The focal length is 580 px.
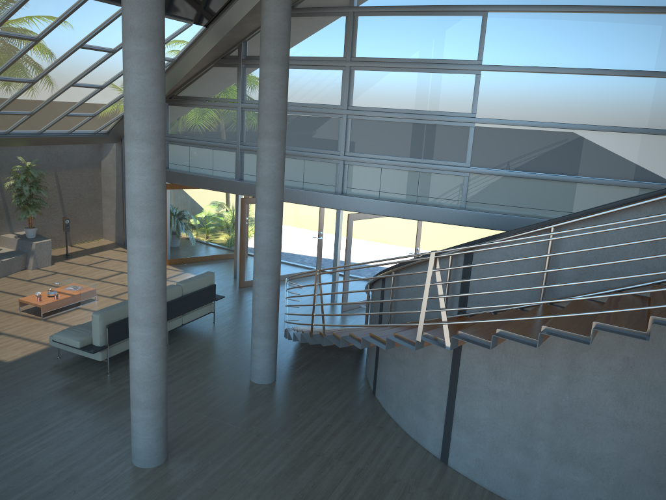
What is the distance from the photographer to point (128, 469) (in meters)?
6.18

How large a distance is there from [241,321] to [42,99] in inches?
223

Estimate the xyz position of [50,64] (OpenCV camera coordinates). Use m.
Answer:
(-4.76, -3.13, 9.72)

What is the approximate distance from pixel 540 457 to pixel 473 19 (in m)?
7.38

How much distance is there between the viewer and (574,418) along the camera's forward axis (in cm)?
549

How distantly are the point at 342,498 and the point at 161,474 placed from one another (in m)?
1.94

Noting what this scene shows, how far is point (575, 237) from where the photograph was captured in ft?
17.2

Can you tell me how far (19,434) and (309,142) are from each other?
733cm

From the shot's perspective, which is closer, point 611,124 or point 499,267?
point 499,267

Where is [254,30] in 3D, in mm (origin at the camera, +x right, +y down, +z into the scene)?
(-1599, -4465, 11768)

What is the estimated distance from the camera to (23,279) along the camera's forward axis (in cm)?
1221

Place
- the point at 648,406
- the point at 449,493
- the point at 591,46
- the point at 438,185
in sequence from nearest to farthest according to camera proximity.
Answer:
the point at 648,406
the point at 449,493
the point at 591,46
the point at 438,185

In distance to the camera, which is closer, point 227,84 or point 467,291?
point 467,291

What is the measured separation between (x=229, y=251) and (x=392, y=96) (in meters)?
6.26

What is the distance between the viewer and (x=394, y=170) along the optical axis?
11022 millimetres

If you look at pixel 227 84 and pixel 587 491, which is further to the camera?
pixel 227 84

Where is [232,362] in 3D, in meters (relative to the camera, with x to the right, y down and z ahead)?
(-1.55, 1.74, 8.89)

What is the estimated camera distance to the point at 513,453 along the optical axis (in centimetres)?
594

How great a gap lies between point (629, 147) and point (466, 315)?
5.57 m

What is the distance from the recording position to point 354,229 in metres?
11.2

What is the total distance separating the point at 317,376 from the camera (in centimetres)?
861

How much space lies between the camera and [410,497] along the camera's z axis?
6015 millimetres

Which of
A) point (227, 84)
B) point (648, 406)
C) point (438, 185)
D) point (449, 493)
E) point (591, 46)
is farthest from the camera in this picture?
point (227, 84)
